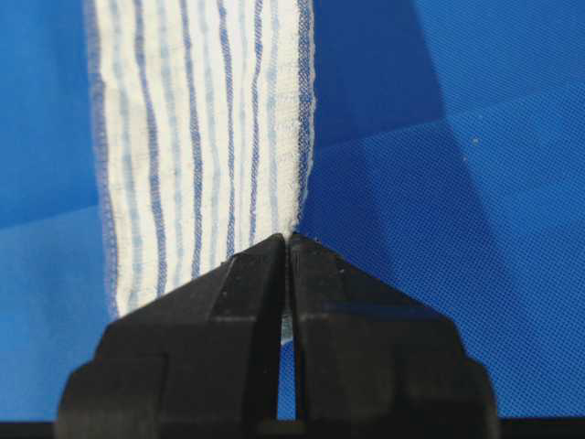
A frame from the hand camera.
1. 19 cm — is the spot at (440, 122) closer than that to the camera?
No.
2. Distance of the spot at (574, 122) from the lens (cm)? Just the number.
24.6
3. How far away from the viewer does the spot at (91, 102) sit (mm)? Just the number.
281
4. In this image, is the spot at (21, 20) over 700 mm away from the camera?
No.
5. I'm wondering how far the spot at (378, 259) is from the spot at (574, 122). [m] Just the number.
0.099
